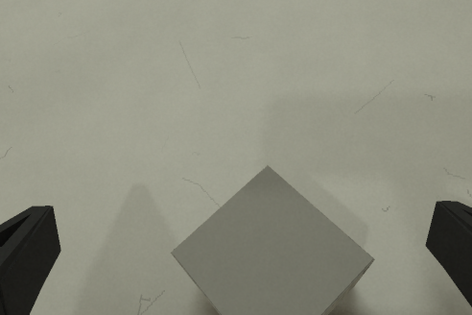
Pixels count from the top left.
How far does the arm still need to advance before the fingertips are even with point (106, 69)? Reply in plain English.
Looks like 10 cm.
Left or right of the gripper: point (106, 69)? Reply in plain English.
That's left.
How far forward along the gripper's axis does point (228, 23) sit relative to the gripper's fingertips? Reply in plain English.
About 11 cm.
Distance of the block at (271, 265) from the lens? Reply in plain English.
About 9 cm from the camera.
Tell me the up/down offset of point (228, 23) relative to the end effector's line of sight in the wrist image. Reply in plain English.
Target offset 4 cm up.
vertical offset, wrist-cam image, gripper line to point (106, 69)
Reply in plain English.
Should be 2 cm up.
